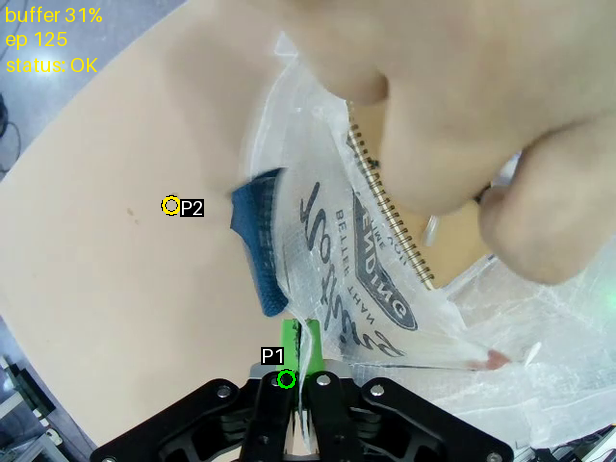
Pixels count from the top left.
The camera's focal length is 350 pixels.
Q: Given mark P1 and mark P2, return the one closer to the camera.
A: mark P1
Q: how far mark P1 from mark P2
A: about 30.3 centimetres
